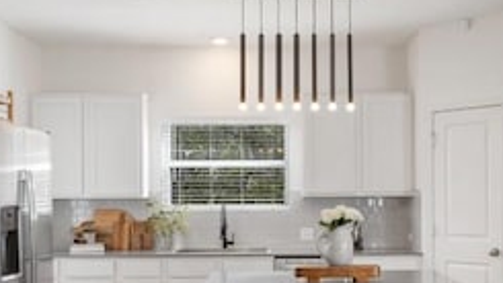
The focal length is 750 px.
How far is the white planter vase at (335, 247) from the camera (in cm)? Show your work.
Edges: (342, 224), (342, 265)
Actual size ≈ 23.5 cm
Size in the image = 265 - 224 = 41 px
Depth = focal length · actual size / size in the image = 750 · 23.5 / 41 = 429.9 cm
